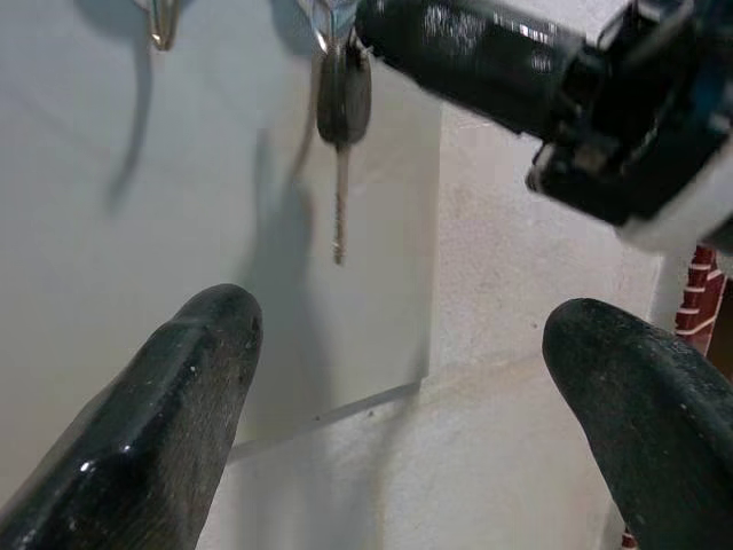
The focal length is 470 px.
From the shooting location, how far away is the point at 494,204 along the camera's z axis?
0.854ft

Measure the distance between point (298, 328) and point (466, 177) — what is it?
0.116 m

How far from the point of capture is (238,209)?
0.181m

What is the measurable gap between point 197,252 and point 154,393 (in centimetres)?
12.4

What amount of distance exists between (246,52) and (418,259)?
0.124 m

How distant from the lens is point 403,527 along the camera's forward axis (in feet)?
0.991

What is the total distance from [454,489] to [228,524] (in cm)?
16.1

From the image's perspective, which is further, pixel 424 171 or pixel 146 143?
pixel 424 171

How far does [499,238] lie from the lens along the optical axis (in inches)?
10.67

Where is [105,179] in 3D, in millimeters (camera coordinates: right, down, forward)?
(-88, -31, 155)

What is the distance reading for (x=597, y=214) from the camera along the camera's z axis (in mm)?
134

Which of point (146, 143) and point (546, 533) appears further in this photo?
point (546, 533)

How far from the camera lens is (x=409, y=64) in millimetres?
133

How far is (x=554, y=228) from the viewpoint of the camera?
0.976ft

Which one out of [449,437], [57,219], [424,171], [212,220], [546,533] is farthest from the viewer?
[546,533]

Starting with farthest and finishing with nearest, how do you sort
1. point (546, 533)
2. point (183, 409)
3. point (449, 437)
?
point (546, 533) → point (449, 437) → point (183, 409)

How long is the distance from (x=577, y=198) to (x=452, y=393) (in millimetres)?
183

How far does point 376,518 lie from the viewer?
284 mm

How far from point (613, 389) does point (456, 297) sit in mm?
189

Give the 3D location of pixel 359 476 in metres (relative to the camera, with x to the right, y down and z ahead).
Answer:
(-0.007, 0.116, 0.265)

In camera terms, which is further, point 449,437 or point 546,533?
point 546,533

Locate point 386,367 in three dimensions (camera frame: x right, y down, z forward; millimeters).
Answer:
(8, 50, 250)

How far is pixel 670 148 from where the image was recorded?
115 mm
